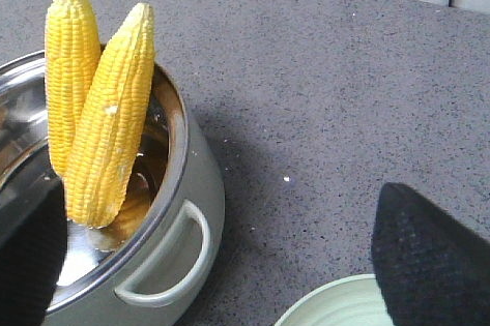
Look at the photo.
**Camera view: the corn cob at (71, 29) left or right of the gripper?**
left

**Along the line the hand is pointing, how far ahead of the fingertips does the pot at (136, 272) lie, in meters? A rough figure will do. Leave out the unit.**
0.15

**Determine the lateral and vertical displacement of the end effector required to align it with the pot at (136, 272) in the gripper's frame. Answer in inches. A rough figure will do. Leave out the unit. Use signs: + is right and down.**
[-2, 6]

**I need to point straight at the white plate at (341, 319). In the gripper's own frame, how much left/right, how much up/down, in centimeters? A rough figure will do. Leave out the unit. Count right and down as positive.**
[9, 22]

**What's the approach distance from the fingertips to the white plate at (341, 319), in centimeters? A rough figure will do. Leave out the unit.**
19

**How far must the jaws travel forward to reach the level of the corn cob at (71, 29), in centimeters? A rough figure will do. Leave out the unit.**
28

